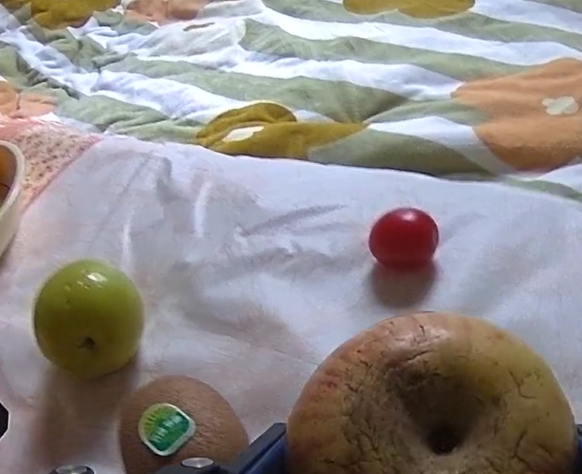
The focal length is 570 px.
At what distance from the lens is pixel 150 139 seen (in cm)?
82.5

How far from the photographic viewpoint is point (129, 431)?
0.20 m

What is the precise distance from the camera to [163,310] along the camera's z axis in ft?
0.93

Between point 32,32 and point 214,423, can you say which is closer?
point 214,423

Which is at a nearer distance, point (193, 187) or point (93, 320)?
point (93, 320)

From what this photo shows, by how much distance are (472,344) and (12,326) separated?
0.892ft

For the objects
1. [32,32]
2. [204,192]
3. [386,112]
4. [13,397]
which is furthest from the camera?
[32,32]

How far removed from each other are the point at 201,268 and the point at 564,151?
1.633 ft

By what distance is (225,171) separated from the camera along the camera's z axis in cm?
36.6

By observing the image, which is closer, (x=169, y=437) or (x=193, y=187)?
(x=169, y=437)

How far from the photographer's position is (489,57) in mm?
807

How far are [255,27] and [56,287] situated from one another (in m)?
0.86

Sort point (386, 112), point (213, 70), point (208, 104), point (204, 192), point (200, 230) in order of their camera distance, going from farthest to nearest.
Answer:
point (213, 70) > point (208, 104) > point (386, 112) > point (204, 192) > point (200, 230)

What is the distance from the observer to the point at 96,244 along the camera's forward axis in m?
0.33

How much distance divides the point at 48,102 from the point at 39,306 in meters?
0.90

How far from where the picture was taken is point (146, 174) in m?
0.38

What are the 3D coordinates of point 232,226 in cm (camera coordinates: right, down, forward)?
(-3.2, -0.6, 31.7)

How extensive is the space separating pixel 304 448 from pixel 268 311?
161 millimetres

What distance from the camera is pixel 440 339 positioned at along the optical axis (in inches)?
4.43

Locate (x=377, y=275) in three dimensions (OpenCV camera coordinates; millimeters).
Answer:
(41, 18, 275)

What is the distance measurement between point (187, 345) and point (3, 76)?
43.04 inches

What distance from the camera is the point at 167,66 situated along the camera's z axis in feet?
3.26

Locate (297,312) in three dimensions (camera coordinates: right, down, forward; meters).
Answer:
(0.003, 0.034, 0.266)
